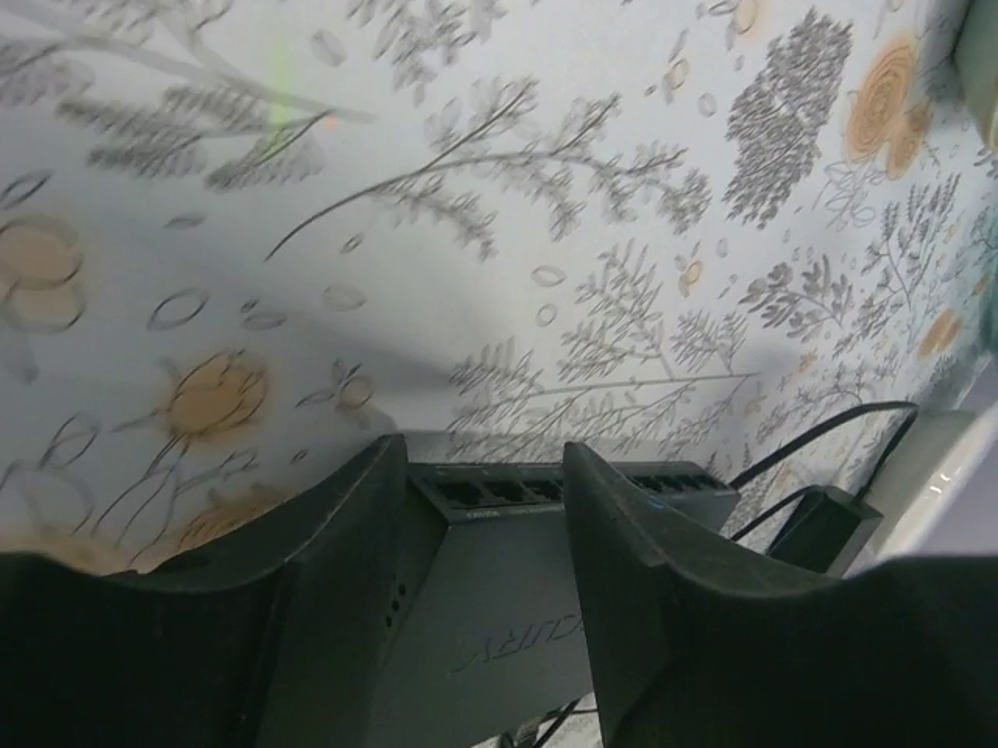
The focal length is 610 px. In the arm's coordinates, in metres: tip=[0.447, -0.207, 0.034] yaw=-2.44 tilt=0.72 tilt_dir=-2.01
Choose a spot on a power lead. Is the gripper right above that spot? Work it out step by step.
Power lead: at (827, 530)
Where the gripper would land: (447, 425)
Gap right in the picture ≈ 0.272 m
Gap up in the picture ≈ -0.204 m
Picture right, in the arm's axes = (cos(yaw), sin(yaw)) = (cos(-2.44), sin(-2.44)) = (-0.764, -0.645)
Picture up, in the arm's axes = (-sin(yaw), cos(yaw)) = (0.645, -0.764)
Move = gap right × picture right + gap up × picture up = 0.272 × (-0.764, -0.645) + (-0.204) × (0.645, -0.764) = (-0.339, -0.020) m
New position = tip + move = (0.447, -0.207) + (-0.339, -0.020) = (0.108, -0.227) m
Length of the move = √((-0.339)² + (-0.020)²) = 0.340 m
Lined up (within 0.02 m)? 0.340 ≥ 0.02, so no
